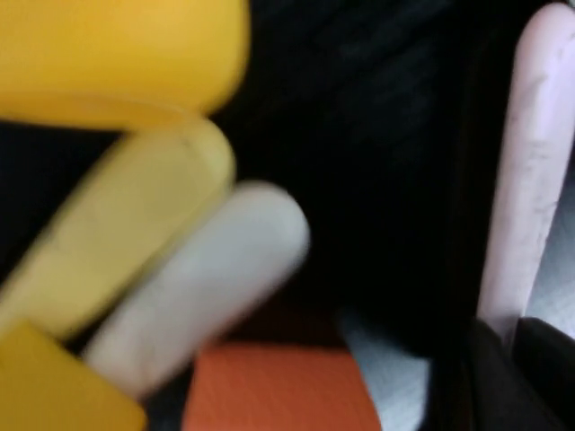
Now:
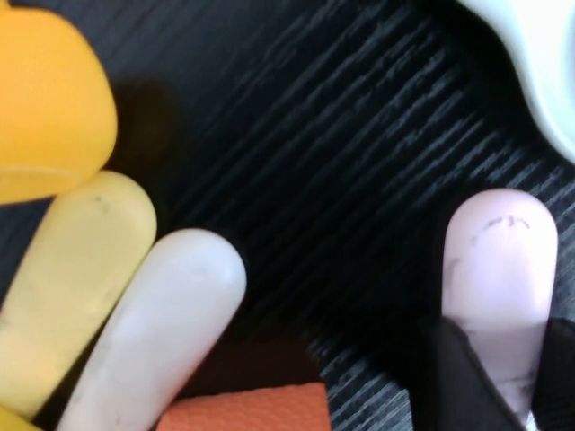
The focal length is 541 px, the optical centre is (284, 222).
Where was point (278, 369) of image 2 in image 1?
[307, 330]
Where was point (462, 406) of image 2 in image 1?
on the gripper
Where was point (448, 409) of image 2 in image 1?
on the gripper
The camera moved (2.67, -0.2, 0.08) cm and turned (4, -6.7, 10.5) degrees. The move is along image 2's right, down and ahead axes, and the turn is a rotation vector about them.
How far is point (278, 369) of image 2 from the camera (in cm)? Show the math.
Match in image 1: (307, 330)
Lens distortion: small
Without the rotation = (307, 330) rotated by (-4, 6.7, -10.5) degrees = (395, 359)
Disparity in x = 395 - 278 = 117 px
Pixels from centre = 395 - 284 = 111 px
Depth = (focal length * move right - pixels from centre * move ahead) / disparity = (541 * 2.67 - 111 * 0.08) / 117 = (1444.47 - 8.88) / 117 = 1435.59 / 117 = 12.3 cm
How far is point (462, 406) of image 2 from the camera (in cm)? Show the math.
Match in image 1: it moves with the camera, so can't triangulate
Depth: about 8.0 cm
